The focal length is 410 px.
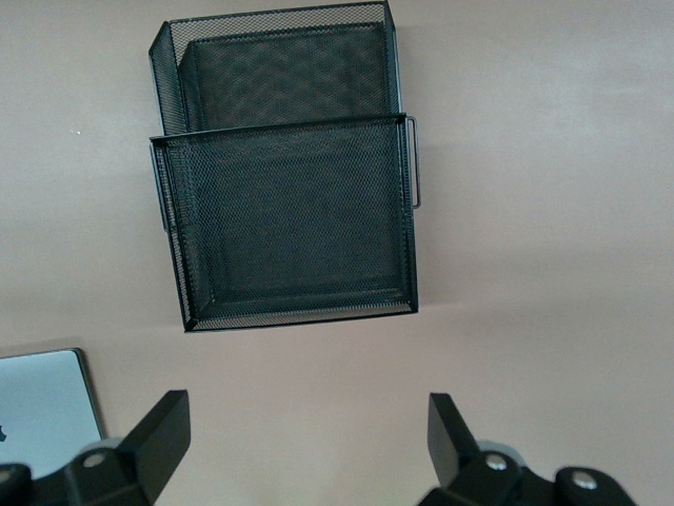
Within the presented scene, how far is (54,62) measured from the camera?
0.518 m

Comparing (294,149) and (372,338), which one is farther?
(372,338)

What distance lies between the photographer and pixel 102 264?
0.567 meters

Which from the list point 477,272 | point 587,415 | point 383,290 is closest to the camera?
point 383,290

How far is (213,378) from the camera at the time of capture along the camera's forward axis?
0.598 meters

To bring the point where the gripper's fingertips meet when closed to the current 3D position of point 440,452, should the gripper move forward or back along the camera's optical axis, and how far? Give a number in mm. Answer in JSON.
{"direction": "back", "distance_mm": 35}

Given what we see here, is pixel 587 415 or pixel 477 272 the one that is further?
pixel 587 415

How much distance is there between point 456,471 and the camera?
114mm

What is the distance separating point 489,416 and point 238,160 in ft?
1.696

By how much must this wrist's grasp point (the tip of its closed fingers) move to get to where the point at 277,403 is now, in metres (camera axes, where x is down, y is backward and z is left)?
(0.161, -0.441, 0.082)

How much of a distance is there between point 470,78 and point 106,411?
27.61 inches

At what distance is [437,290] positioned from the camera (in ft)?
1.880

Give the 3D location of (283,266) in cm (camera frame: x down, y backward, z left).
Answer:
(1.6, -55.7, 7.6)

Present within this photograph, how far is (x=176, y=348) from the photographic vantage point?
23.21 inches

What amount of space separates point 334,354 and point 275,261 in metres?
0.160

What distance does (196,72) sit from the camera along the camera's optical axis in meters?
0.518

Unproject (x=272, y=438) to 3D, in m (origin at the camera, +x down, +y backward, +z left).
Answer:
(0.278, -0.616, 0.102)

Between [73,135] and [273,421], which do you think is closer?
[73,135]

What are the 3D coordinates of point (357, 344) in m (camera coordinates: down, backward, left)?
(0.129, -0.588, -0.026)

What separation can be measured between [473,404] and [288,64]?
54.2cm

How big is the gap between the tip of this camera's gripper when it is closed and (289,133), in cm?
30.8

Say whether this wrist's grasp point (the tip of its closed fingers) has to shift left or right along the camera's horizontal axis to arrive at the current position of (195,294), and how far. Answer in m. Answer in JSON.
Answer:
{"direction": "left", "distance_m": 0.149}

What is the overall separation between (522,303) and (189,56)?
55.3 cm

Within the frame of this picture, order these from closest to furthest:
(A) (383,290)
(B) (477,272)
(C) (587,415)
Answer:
(A) (383,290), (B) (477,272), (C) (587,415)

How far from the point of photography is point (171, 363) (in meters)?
0.594

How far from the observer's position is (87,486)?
0.317 feet

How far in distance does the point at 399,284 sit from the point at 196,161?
28.3 cm
